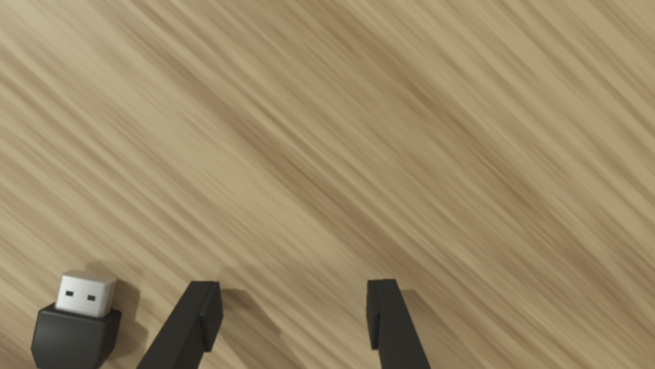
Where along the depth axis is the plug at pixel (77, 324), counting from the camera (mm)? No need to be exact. 115
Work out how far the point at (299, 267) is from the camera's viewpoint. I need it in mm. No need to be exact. 129
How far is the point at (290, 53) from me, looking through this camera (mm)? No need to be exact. 125
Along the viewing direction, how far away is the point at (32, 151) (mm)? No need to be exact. 122
